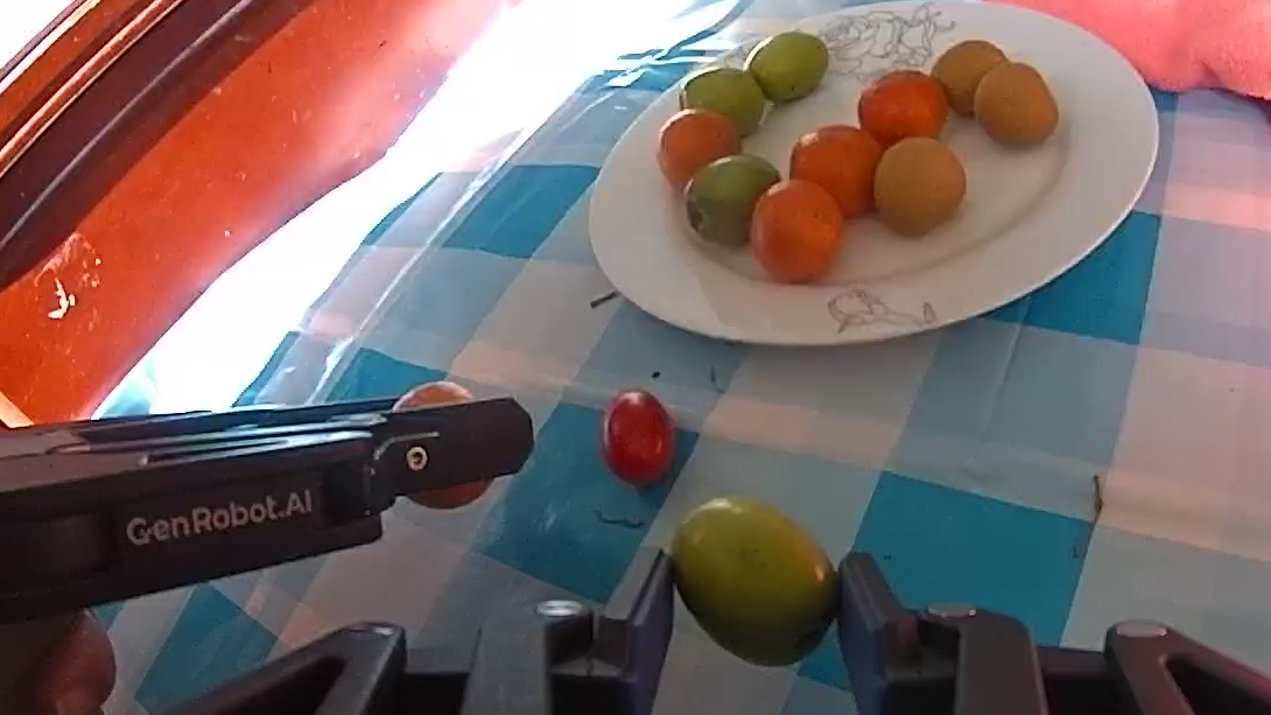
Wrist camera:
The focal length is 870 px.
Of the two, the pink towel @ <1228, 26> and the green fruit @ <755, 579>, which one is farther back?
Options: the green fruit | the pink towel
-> the pink towel
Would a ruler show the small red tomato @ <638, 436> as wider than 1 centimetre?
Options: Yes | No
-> Yes
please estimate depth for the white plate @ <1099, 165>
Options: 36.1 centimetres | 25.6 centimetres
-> 25.6 centimetres
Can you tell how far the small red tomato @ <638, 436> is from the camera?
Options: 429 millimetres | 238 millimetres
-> 238 millimetres
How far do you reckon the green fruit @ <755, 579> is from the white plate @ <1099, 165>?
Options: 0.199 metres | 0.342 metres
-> 0.199 metres
